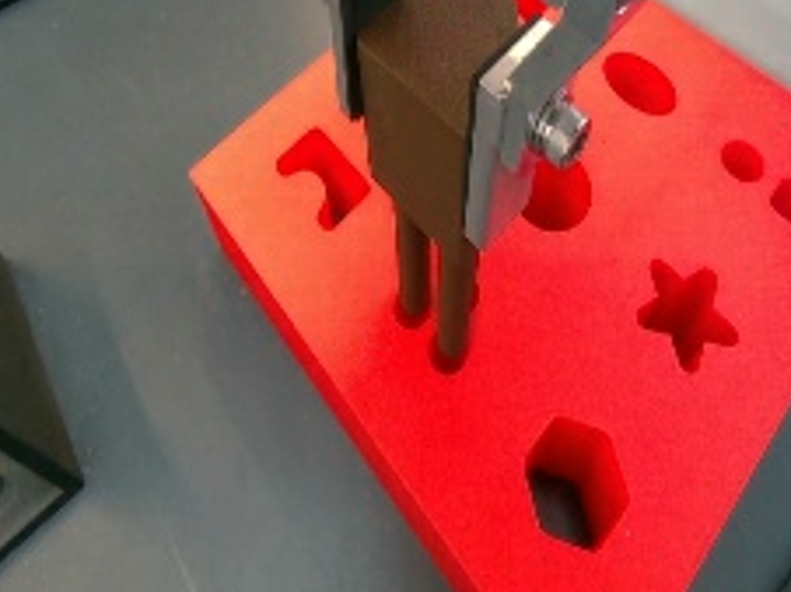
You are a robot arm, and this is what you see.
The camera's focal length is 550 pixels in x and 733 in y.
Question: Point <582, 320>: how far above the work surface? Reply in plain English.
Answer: Point <582, 320> is 5.0 cm above the work surface.

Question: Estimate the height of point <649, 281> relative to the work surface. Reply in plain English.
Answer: Point <649, 281> is 4.9 cm above the work surface.

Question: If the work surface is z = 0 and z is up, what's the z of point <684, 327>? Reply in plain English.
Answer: Measured up from the work surface, point <684, 327> is at 2.8 cm.

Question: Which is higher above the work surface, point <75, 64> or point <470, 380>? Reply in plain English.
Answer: Of point <75, 64> and point <470, 380>, point <470, 380> is higher.

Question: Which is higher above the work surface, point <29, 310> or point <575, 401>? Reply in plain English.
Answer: The one that's higher is point <575, 401>.

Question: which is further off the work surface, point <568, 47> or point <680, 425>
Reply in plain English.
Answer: The one that's higher is point <568, 47>.

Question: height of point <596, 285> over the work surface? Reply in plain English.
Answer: Measured up from the work surface, point <596, 285> is at 5.0 cm.

